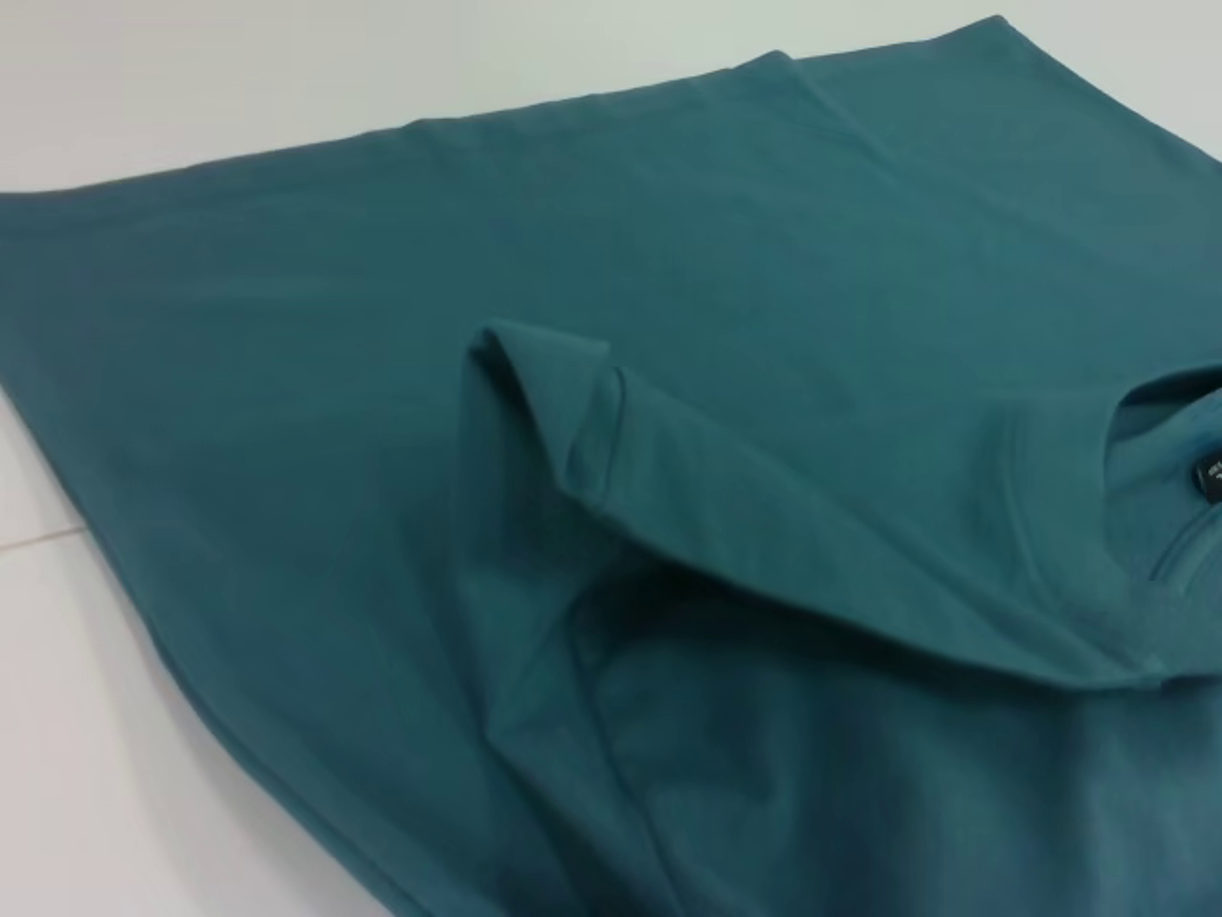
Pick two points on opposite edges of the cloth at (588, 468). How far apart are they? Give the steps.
Physical span ≈ 33.7 cm
Edge pixels: (54, 468), (1190, 468)
Span in the image = 1190 − 54 = 1136 px
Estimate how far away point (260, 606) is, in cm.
28.5
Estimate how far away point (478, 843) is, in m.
0.248
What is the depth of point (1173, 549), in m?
0.345
